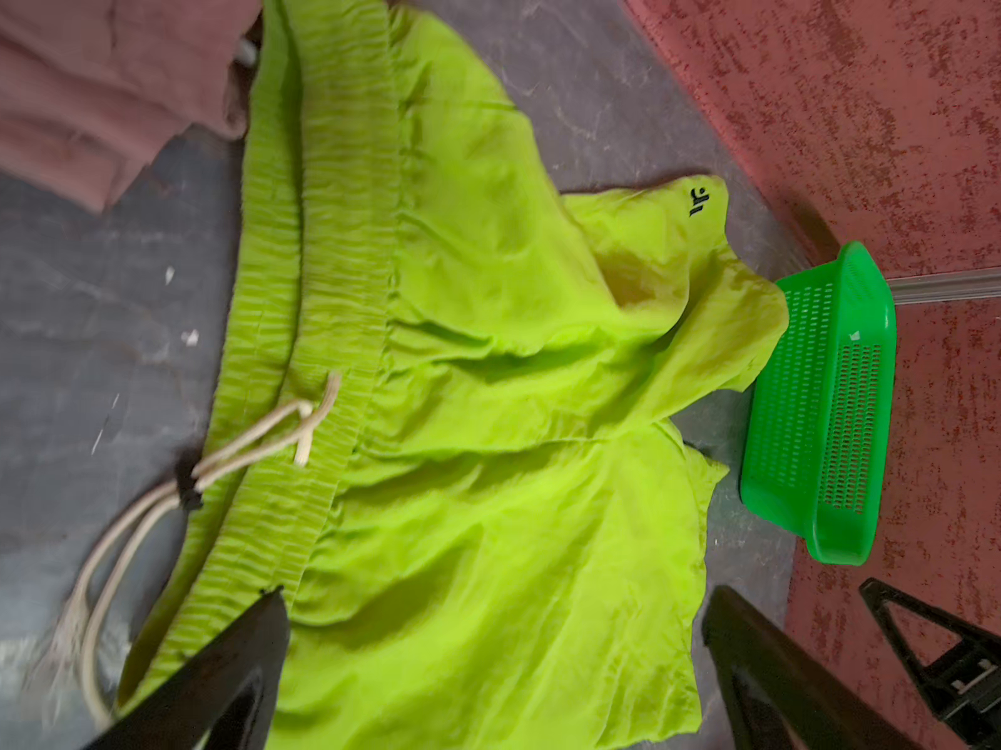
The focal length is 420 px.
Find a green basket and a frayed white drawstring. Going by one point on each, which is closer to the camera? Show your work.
Green basket: pixel (824, 384), depth ≈ 49.1 cm
Frayed white drawstring: pixel (70, 652), depth ≈ 18.7 cm
Depths: 18.7 < 49.1
Closer: frayed white drawstring
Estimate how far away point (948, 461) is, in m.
0.643
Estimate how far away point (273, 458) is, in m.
0.221
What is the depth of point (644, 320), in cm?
33.3
